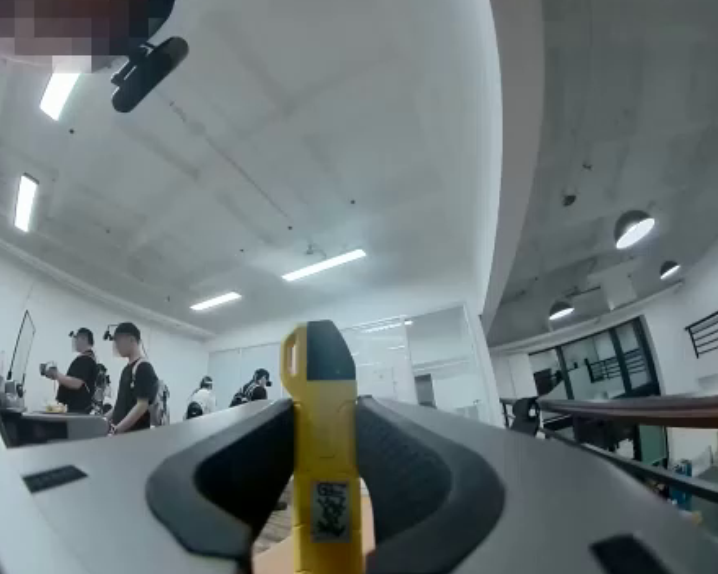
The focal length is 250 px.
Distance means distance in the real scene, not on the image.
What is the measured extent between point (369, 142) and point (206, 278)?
446.8 centimetres

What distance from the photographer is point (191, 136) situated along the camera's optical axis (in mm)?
2264

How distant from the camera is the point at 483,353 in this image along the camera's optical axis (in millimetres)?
3296

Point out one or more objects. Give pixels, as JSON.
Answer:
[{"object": "yellow utility knife", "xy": [325, 499]}]

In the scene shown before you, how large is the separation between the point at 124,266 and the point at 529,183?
268.90 inches

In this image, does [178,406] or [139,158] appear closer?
[139,158]

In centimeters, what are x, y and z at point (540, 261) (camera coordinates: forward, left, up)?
(509.8, -416.8, 54.2)

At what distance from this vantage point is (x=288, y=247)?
14.122 ft

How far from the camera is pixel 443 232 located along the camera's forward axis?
13.929 feet

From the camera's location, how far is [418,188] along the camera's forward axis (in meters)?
3.46

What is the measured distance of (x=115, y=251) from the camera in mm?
3685

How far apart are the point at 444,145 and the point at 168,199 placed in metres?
3.95

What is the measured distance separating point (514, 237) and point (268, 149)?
2.80m

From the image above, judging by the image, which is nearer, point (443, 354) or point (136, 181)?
point (136, 181)

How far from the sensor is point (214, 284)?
16.803ft

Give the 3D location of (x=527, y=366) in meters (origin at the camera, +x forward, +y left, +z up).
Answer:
(6.005, -4.579, -2.116)

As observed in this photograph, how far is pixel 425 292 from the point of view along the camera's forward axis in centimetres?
404.4

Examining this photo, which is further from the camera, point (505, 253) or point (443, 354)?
point (443, 354)
